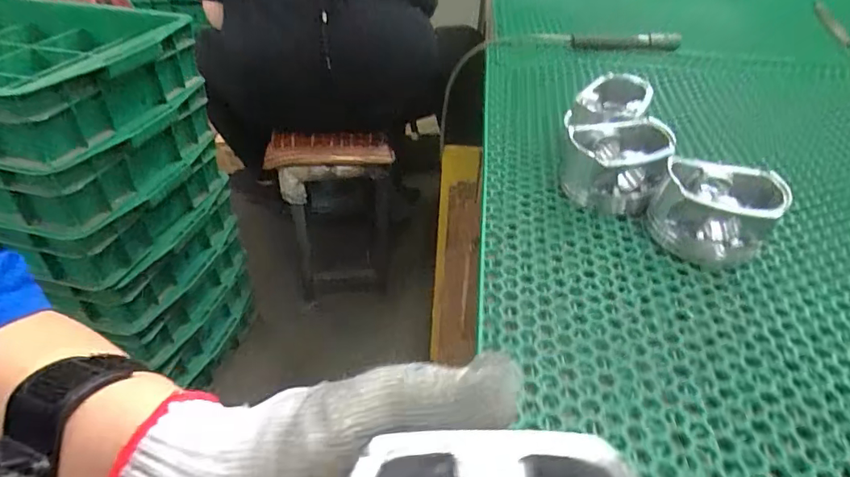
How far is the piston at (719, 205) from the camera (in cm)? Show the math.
Opposite edges: (647, 206), (790, 206)
Real size: about 10.0 cm
Apparent size = 790 - 647 = 143 px
Focal length: about 510 px
Distance from the camera = focal length * real size / apparent size = 510 * 10.0 / 143 = 35.7 cm
